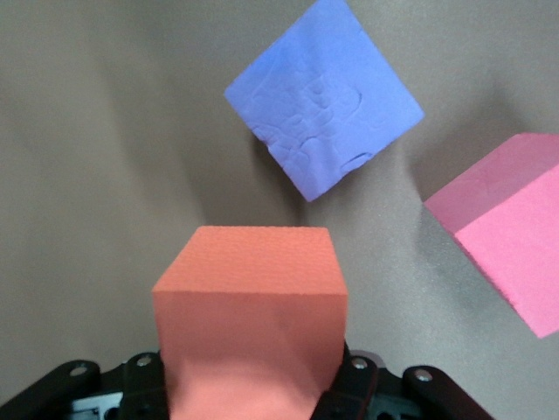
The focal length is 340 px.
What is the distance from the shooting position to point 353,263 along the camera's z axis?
0.213 m

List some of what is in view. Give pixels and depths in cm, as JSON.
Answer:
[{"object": "red block", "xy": [253, 324], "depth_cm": 10.1}]

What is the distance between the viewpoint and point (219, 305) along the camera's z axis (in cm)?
9.9

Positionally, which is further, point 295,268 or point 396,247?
point 396,247

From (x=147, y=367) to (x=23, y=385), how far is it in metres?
0.283

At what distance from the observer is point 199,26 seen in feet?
0.636

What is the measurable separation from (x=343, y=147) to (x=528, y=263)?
8.9 centimetres

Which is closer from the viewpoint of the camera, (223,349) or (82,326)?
(223,349)

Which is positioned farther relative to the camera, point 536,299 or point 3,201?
point 3,201

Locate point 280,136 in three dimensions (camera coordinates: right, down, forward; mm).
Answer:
(-1, -33, 145)

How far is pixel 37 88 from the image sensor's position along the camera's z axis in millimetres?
223

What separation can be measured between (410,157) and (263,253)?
11.2 cm

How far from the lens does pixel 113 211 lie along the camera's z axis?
9.29 inches

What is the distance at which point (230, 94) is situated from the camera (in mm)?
144

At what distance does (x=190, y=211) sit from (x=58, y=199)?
10.2cm

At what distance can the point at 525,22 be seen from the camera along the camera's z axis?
164 mm

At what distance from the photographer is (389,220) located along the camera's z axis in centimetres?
20.2

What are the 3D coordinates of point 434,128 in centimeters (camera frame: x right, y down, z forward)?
(8.3, -4.7, 18.4)
